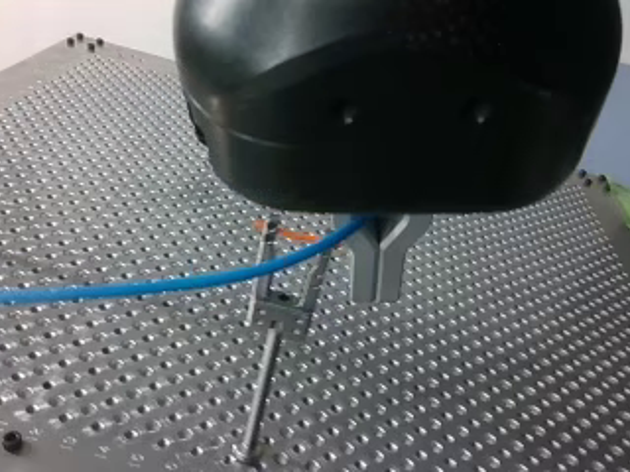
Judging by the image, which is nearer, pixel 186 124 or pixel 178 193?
pixel 178 193

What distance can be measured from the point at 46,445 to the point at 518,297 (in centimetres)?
42.8

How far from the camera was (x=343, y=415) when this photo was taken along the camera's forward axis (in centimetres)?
40.7

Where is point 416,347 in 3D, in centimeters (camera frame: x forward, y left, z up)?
(48.3, -8.3, -9.1)

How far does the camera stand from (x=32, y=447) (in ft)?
1.112

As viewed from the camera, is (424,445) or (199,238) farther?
(199,238)

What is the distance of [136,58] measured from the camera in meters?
0.879

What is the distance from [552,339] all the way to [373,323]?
17.0cm

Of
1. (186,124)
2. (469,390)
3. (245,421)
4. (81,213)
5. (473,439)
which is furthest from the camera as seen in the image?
(186,124)

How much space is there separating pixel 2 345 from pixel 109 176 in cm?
24.0

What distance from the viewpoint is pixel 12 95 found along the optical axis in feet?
2.295

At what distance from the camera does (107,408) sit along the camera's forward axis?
37.2 cm

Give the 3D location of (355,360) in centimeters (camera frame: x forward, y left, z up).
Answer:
(45.7, -3.1, -9.6)

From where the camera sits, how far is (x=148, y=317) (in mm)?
446

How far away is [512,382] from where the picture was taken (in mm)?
473

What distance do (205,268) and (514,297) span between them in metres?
0.297

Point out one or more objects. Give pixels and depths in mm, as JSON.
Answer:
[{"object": "clip", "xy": [286, 313], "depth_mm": 297}, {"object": "post", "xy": [266, 374], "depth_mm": 327}]

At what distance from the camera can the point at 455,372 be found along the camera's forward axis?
471 mm
